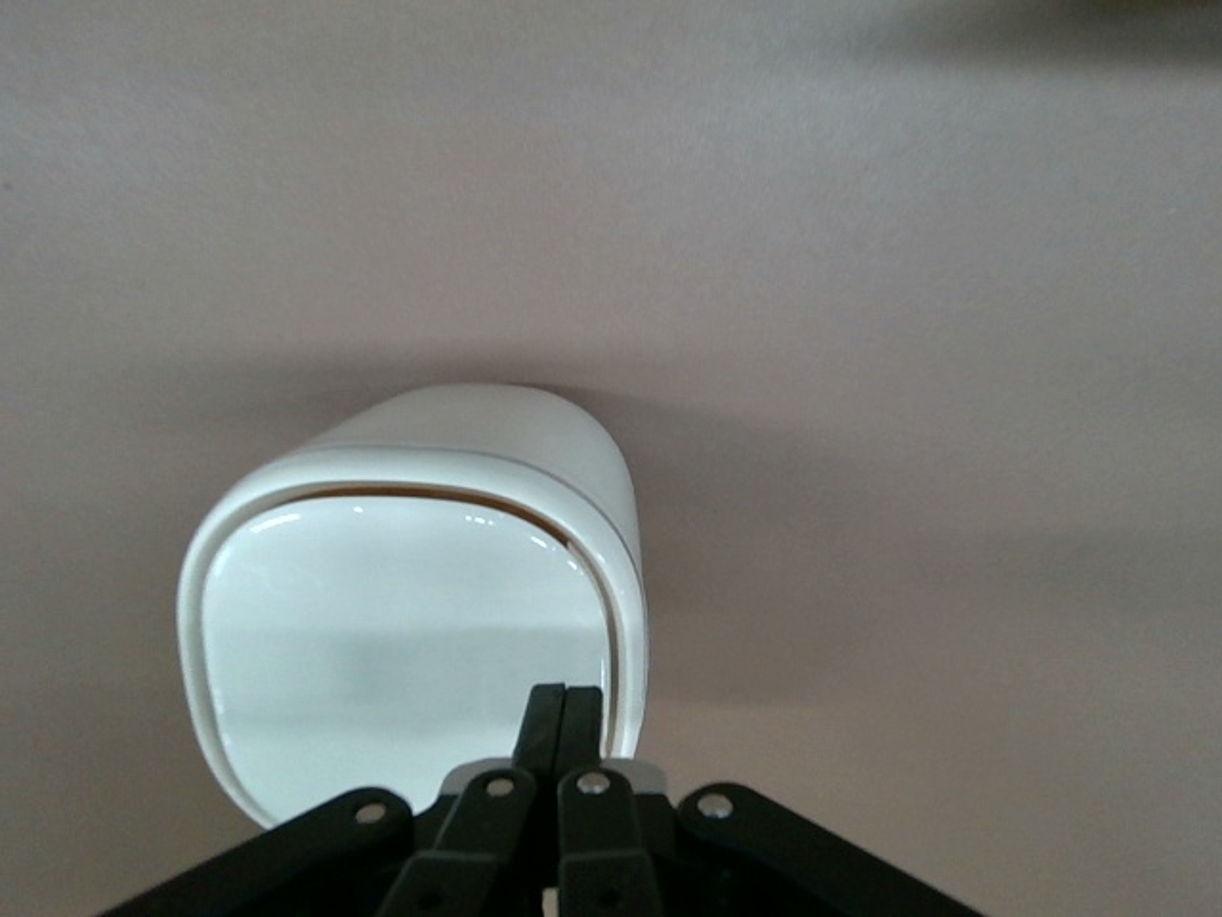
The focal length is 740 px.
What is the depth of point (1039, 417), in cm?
29.9
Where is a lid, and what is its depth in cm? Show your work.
Pixel: (379, 631)
Opposite edges: (204, 665), (611, 632)
Apparent size = √((611 - 204)² + (665 - 632)²) = 408 px
Physical size ≈ 11.3 cm
Depth = focal length · physical size / apparent size = 740 · 11.3 / 408 = 20.5 cm
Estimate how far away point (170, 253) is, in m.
0.291
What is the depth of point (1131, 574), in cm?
31.8
